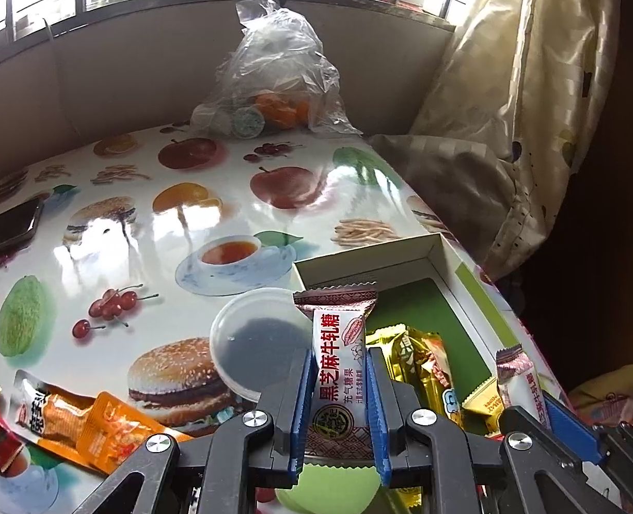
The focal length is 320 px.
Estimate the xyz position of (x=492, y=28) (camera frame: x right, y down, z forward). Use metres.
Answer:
(0.353, -0.486, 0.457)

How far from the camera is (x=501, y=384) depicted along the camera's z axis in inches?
5.35

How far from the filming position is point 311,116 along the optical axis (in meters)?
0.397

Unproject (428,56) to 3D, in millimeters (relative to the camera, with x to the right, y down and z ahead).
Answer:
(234, -442, 561)

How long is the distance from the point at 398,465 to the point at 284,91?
0.417 metres

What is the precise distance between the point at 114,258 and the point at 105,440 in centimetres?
16.9

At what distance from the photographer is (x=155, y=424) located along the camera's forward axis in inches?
6.75

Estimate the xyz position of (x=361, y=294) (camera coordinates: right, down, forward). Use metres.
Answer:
(0.018, 0.015, 0.127)

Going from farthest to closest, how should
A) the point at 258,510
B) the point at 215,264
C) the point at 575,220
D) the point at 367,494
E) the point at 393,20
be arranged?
1. the point at 575,220
2. the point at 393,20
3. the point at 215,264
4. the point at 258,510
5. the point at 367,494

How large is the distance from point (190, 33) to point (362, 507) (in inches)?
23.02

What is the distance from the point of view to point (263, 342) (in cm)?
16.8

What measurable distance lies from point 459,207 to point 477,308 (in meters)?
0.372

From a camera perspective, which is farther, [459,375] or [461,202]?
[461,202]

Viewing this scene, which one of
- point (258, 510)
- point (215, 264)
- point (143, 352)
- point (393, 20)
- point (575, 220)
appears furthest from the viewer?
point (575, 220)

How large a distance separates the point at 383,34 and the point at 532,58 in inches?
11.27

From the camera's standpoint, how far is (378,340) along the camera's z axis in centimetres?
22.0

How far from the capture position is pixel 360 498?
116mm

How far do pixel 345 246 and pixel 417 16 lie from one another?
544mm

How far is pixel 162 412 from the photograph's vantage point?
0.181 m

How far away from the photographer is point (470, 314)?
0.260m

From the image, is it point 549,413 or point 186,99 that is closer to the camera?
point 549,413

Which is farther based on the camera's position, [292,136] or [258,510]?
[292,136]

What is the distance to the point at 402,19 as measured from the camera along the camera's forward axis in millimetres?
484
